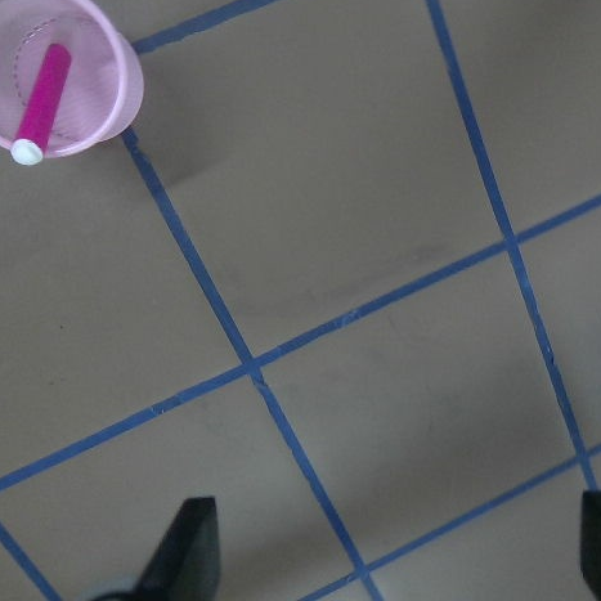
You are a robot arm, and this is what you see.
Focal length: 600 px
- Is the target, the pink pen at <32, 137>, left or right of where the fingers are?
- Left
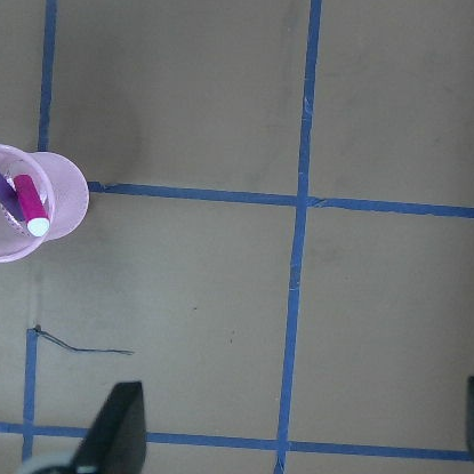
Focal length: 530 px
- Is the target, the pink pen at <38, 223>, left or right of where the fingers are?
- Left
